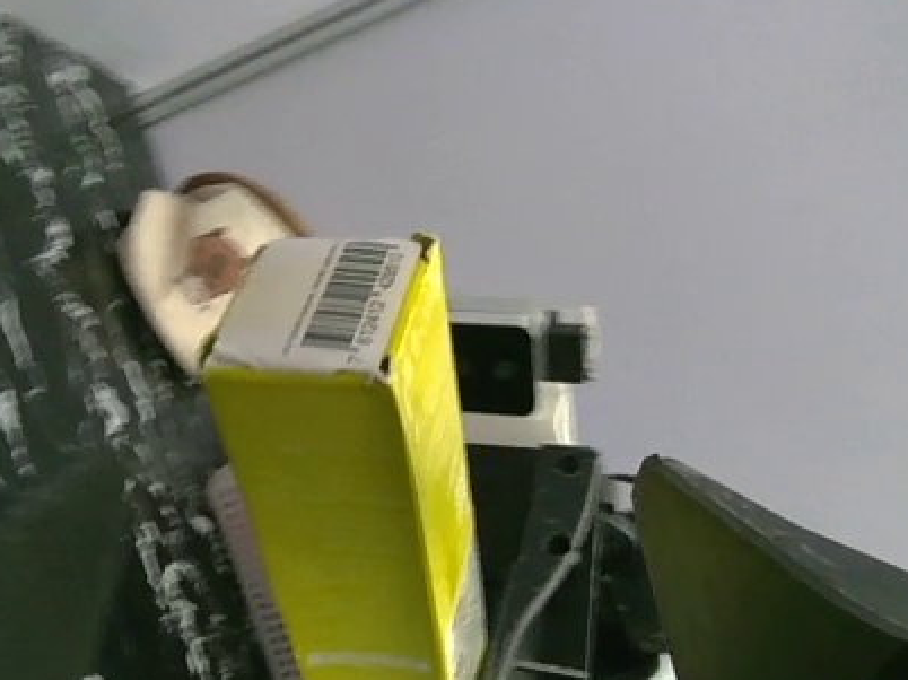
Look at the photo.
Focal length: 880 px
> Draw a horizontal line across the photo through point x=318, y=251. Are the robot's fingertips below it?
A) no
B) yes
B) yes
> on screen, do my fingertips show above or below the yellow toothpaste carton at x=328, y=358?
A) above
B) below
B) below
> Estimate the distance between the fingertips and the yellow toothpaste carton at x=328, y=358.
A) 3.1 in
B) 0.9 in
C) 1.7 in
B) 0.9 in
